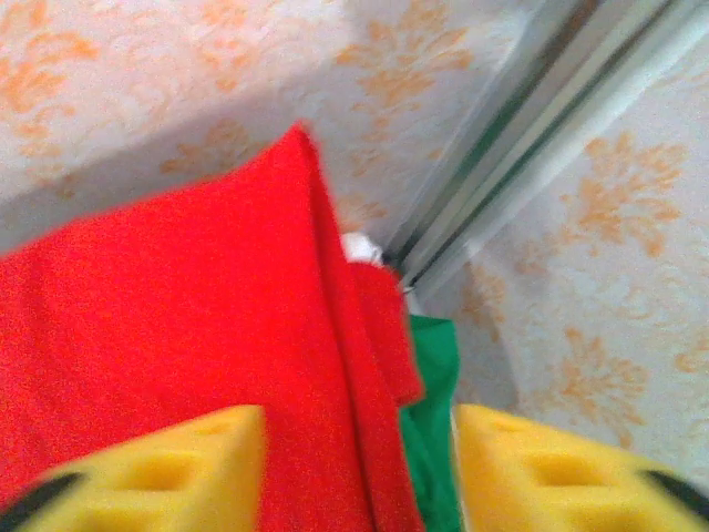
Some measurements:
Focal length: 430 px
Prompt: Measured only along the gripper's pointing direction, how far away from the fingertips is the green t-shirt at 434,442 in mm? Roughly is fine. Just the number.
Response: 97

Prompt: From the gripper's perspective, how far above or below its aim is the green t-shirt at 434,442 in mm? Roughly is fine. Just the number. Use signs: + is down.
Response: 115

Prompt: Is the green t-shirt at 434,442 left or right of the robot hand?
Response: right

